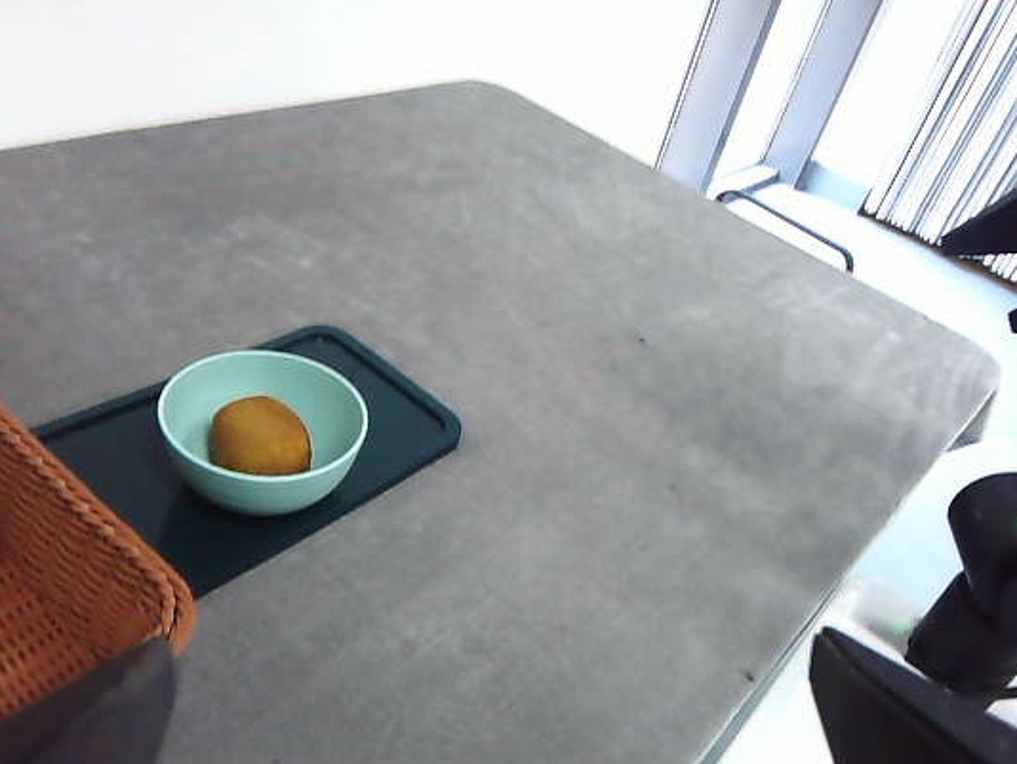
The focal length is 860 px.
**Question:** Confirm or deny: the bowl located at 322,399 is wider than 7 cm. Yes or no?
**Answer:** Yes.

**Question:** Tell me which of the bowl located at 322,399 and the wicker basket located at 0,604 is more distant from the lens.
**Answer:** bowl

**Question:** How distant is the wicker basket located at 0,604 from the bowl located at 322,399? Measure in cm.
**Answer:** 21.5

